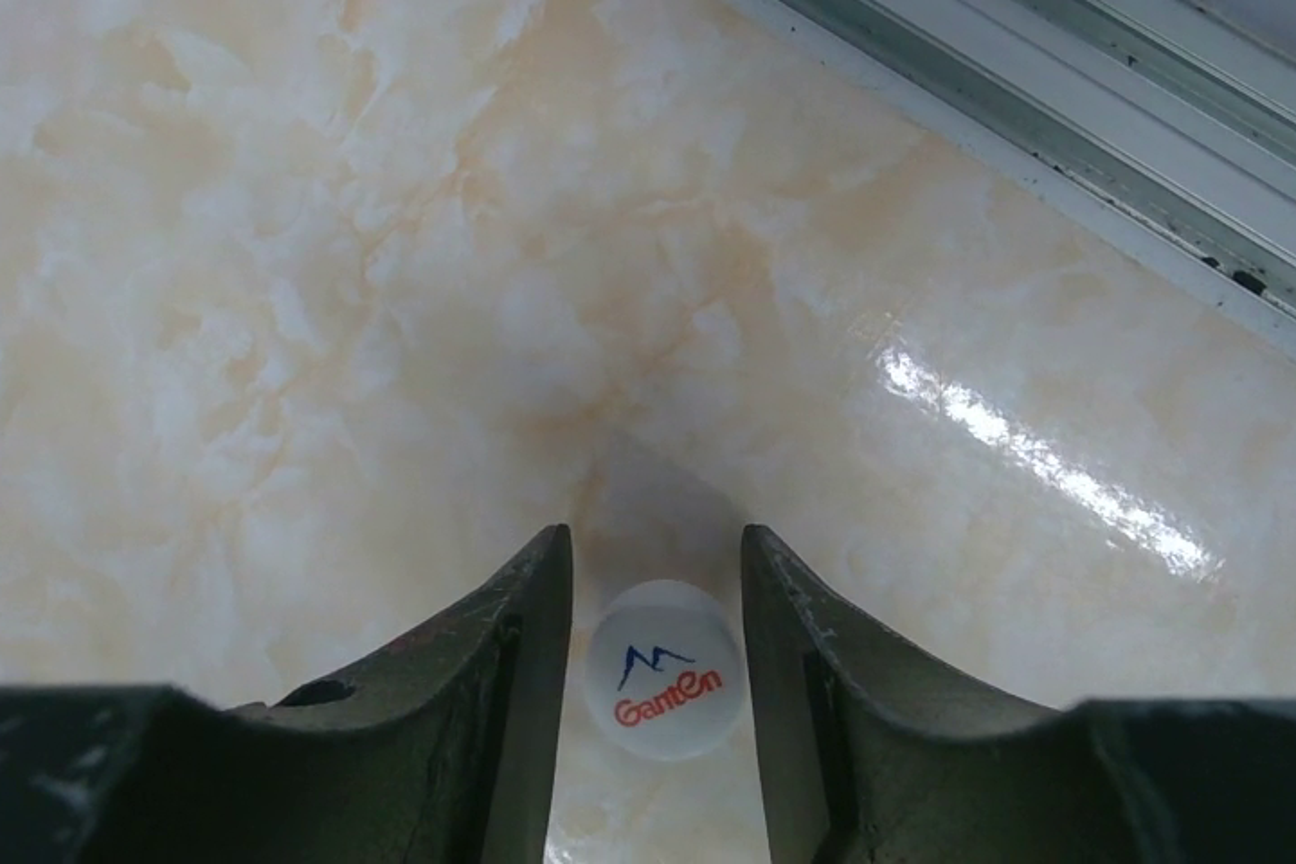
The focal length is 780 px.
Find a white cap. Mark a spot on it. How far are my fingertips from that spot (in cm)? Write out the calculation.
Where the fingertips would meet: at (658, 545), depth ≈ 14.9 cm
White cap: at (665, 684), depth ≈ 14.0 cm
Forward = object depth − fingertip depth = 14.0 − 14.9 = -0.9 cm
Right of the fingertips ≈ 0.1 cm
Down from the fingertips ≈ 2.4 cm
Straight-line distance = √(forward² + right² + down²) = √((-0.9)² + 0.1² + 2.4²) = 2.6 cm
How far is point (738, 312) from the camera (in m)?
0.151
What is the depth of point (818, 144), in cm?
14.8
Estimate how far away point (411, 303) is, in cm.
16.2
